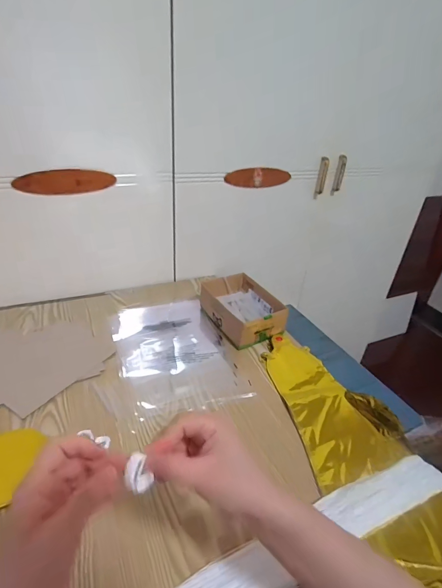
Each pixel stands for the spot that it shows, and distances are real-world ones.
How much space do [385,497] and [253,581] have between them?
0.211 m

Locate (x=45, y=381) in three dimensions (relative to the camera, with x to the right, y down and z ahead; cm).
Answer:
(-31.3, 15.6, 57.5)

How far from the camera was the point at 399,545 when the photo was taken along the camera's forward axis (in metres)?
0.394

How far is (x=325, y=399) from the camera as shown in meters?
0.579

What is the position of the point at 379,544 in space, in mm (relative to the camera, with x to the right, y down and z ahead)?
(192, 303, 389)

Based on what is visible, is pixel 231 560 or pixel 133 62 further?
pixel 133 62

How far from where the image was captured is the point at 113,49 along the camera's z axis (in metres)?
0.625

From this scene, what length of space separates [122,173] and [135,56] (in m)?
0.227

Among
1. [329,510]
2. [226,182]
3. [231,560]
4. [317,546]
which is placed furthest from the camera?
[226,182]

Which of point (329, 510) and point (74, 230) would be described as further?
point (74, 230)

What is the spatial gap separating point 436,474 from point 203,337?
0.457 meters

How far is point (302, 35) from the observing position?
506mm

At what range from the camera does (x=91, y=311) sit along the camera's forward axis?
0.747 metres

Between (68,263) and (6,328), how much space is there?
0.652 ft

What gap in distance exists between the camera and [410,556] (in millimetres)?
386

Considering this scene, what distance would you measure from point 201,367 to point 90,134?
1.796 ft

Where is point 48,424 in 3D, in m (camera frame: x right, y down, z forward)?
(-0.267, 0.202, 0.500)

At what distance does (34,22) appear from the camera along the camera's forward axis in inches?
22.71

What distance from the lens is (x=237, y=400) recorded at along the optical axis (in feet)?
1.875

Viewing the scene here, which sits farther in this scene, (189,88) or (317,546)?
(189,88)

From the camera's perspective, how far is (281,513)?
9.97 inches

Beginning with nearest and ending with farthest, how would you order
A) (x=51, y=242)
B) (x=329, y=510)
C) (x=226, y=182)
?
(x=329, y=510), (x=51, y=242), (x=226, y=182)

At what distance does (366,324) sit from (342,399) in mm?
1283
